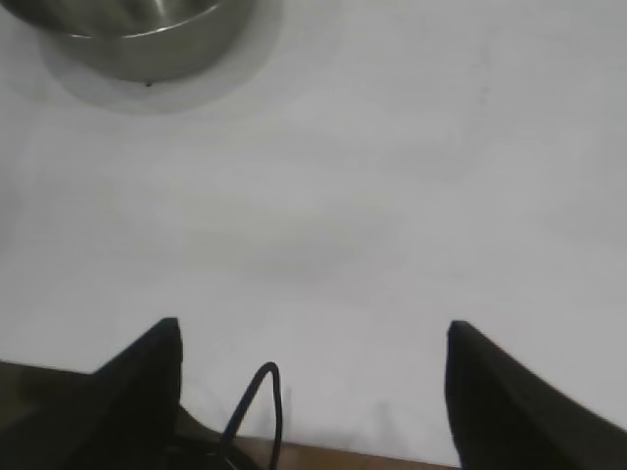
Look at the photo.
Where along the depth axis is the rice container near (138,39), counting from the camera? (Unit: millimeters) 346
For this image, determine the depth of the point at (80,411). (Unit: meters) 0.080
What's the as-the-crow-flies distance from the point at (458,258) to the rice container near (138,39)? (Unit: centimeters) 26.7
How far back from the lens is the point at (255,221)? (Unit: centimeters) 36.6
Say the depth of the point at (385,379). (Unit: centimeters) 31.6
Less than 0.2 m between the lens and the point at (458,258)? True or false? false
